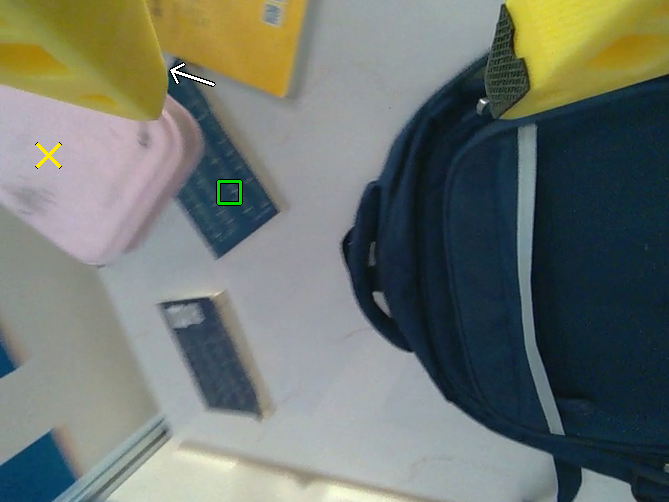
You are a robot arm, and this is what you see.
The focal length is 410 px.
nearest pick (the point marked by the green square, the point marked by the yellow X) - the point marked by the yellow X
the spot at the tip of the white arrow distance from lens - 413 millimeters
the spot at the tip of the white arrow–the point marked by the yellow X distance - 267 millimeters
